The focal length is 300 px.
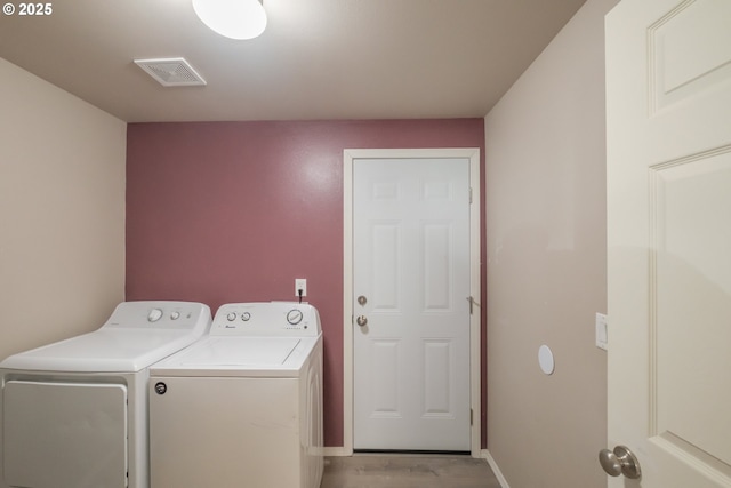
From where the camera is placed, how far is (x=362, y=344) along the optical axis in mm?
2070

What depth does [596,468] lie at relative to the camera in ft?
3.44

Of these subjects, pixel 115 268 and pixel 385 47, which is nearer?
pixel 385 47

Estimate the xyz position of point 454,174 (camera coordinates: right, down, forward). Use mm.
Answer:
(609, -479, 2068)

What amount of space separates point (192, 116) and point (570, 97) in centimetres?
215

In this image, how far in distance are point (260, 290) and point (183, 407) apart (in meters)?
0.86

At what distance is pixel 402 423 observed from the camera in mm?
2049

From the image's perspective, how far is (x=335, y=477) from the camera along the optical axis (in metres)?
1.85

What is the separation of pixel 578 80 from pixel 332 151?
4.61ft

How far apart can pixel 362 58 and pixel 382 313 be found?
4.94ft

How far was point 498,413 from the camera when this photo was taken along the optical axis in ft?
6.13

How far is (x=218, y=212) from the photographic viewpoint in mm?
2105

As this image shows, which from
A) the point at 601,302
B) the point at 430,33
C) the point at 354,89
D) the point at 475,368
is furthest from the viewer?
the point at 475,368

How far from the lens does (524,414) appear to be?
5.03 feet

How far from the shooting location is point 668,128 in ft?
1.87

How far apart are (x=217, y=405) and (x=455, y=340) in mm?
1460

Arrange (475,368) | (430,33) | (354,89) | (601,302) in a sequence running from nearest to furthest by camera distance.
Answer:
(601,302)
(430,33)
(354,89)
(475,368)

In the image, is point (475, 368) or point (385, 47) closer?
point (385, 47)

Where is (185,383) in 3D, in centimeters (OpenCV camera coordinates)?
(-79, 61, 132)

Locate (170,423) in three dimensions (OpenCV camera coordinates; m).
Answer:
(-0.85, 0.79, 1.32)

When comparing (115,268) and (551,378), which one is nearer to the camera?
(551,378)

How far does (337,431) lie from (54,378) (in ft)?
5.07

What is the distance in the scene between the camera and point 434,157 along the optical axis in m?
2.06
